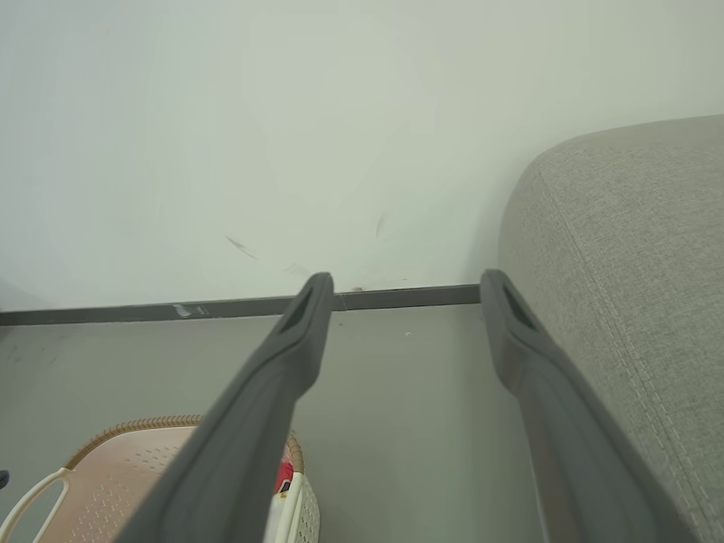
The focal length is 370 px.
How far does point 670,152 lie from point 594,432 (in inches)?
13.48

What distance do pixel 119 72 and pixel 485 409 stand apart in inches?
27.16

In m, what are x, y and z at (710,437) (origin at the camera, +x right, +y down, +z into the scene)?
(0.155, 0.074, 0.153)

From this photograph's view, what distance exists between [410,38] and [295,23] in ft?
0.44

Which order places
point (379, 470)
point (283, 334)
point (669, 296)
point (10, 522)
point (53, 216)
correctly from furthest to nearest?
point (53, 216)
point (379, 470)
point (10, 522)
point (669, 296)
point (283, 334)

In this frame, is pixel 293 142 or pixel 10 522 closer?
pixel 10 522

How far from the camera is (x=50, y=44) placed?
492 millimetres

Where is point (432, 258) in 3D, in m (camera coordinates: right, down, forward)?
(0.122, -0.024, 0.636)

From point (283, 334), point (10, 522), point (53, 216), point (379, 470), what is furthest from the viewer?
point (53, 216)

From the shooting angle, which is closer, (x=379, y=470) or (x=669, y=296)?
(x=669, y=296)

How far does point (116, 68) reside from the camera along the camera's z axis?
0.50m

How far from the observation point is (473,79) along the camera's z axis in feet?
1.43

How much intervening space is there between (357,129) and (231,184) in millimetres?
227

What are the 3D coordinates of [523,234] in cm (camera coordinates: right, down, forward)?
(16.2, -3.7, 36.4)

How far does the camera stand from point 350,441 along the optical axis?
549 millimetres

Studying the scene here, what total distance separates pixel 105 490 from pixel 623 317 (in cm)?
58.1

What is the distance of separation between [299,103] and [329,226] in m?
0.20

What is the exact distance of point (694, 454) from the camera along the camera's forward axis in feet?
0.51

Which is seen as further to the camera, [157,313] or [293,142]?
[157,313]

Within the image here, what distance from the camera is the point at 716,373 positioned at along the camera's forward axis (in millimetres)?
165

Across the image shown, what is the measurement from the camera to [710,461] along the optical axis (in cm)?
14.8

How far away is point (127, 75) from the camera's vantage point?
506 millimetres

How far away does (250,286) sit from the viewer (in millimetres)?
753
